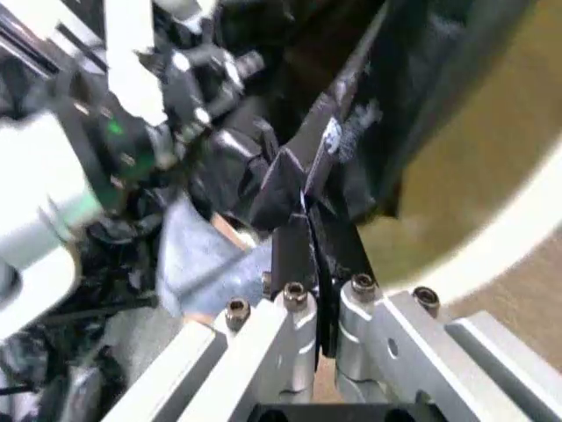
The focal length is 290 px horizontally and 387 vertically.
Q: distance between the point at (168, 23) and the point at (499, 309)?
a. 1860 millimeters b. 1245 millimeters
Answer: b
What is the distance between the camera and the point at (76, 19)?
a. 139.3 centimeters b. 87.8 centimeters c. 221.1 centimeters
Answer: b
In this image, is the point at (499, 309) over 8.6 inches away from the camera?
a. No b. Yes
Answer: b
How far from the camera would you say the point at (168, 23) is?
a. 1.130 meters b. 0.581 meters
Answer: a
